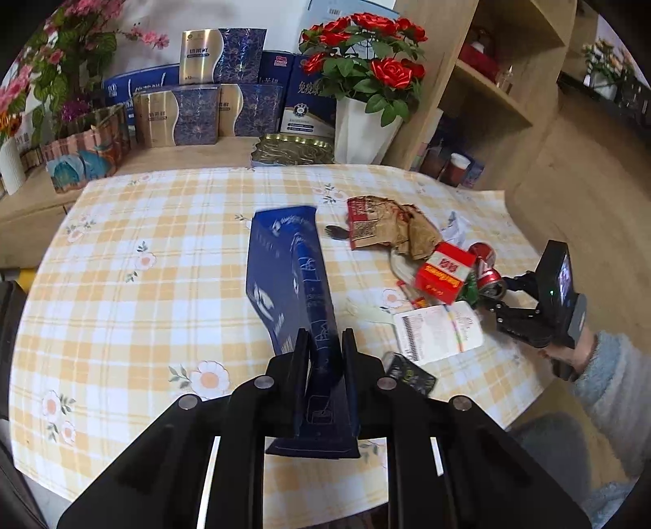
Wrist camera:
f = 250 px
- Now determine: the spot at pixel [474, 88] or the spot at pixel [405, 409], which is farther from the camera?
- the spot at pixel [474, 88]
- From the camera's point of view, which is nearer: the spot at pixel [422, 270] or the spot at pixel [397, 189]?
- the spot at pixel [422, 270]
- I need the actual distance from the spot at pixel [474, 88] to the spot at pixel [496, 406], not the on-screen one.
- 935 mm
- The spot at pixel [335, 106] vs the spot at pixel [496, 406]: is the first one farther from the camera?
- yes
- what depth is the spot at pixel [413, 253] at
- 323 mm
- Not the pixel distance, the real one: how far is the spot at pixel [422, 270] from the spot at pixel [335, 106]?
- 629 mm
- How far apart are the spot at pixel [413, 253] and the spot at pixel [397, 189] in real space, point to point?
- 273 mm
